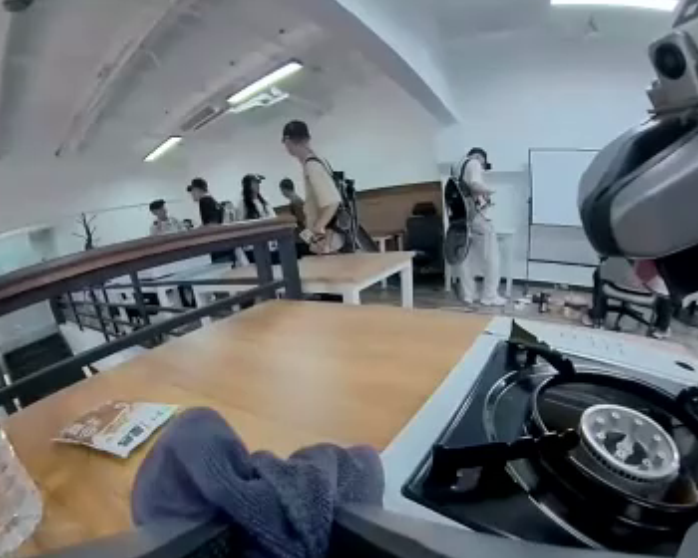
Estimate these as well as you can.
The small packet at (108,429) sits 23 cm from the camera.
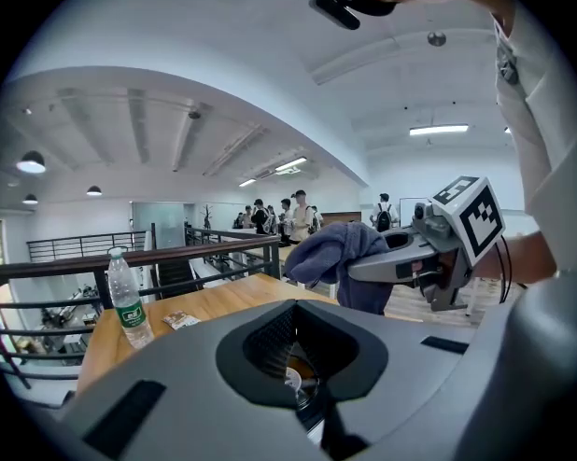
The cloth at (336,259) sits 15 cm from the camera.
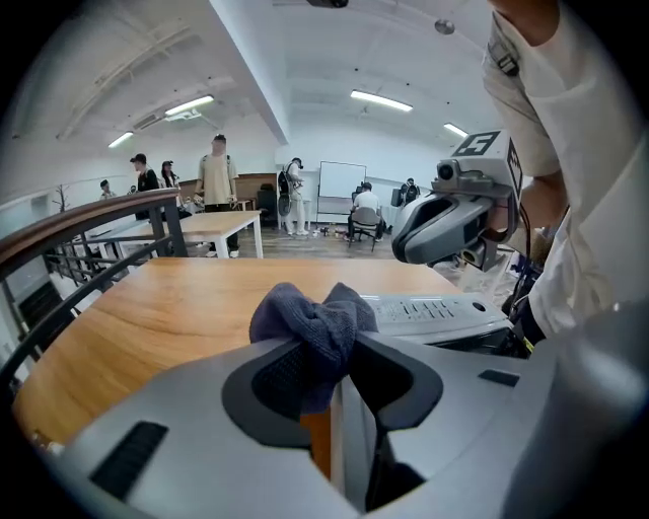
The cloth at (314,318) sits 10 cm from the camera.
